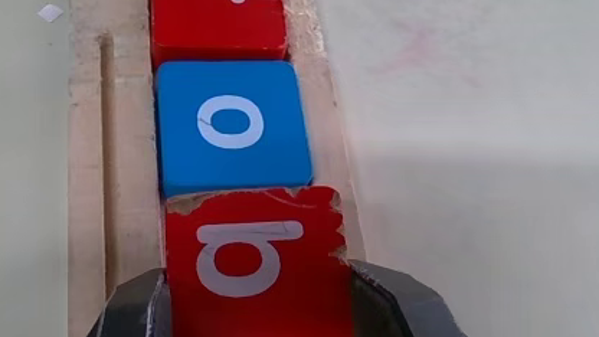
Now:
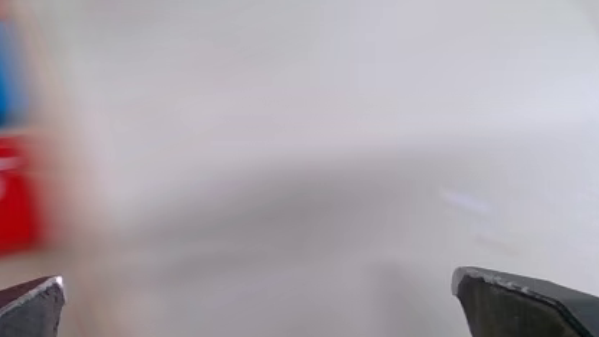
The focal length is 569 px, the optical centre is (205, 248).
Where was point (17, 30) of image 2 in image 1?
[307, 75]
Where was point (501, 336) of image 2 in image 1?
on the gripper
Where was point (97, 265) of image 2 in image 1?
out of view
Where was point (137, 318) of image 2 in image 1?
out of view
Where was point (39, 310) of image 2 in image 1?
on the gripper
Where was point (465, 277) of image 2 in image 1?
on the gripper
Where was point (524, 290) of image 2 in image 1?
on the gripper
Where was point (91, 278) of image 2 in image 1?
out of view
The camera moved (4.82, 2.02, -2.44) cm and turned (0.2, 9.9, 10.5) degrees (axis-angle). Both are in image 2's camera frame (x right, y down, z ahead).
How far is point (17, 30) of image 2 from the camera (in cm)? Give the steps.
Same point in image 1: (307, 75)
Lens distortion: small
With the camera's turn undone = (307, 75) rotated by (-0.2, -9.9, -10.5) degrees = (176, 72)
Disparity in x = 176 - 17 = 159 px
Pixels from centre = 176 - 205 = -29 px
Depth = (focal length * move right - pixels from centre * move ahead) / disparity = (569 * 4.82 - (-29) * (-2.44)) / 159 = (2742.58 - 70.76) / 159 = 2671.82 / 159 = 16.8 cm
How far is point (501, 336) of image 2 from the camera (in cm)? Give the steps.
Same point in image 1: it moves with the camera, so can't triangulate
Estimated depth: about 8.8 cm
